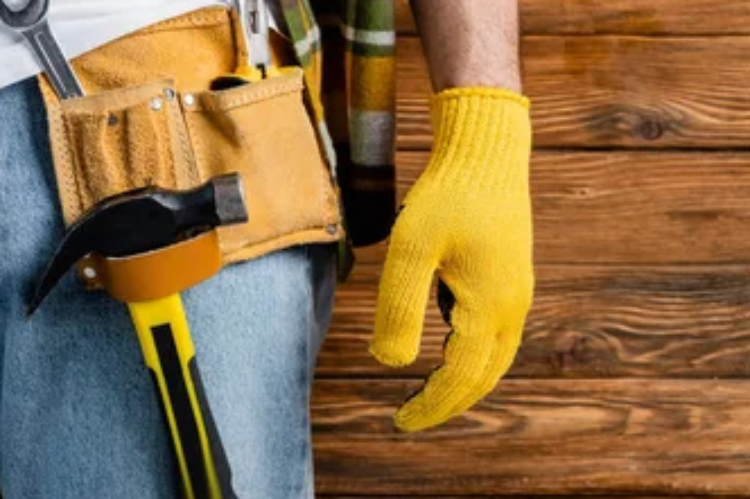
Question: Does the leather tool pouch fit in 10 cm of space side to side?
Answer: No.

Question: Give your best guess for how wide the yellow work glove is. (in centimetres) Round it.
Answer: 9 cm.

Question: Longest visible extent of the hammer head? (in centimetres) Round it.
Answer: 14 cm.

